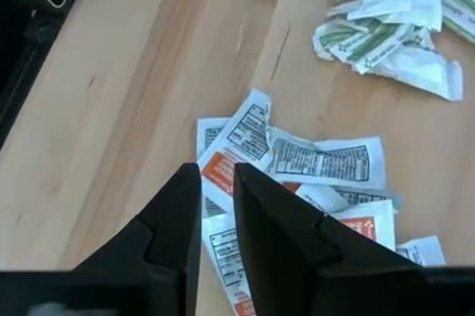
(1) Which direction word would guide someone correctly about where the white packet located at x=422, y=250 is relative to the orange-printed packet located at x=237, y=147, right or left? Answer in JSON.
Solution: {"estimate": "right"}
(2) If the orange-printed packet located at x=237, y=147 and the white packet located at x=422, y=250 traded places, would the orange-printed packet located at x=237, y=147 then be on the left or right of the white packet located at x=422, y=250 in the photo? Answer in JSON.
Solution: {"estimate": "right"}
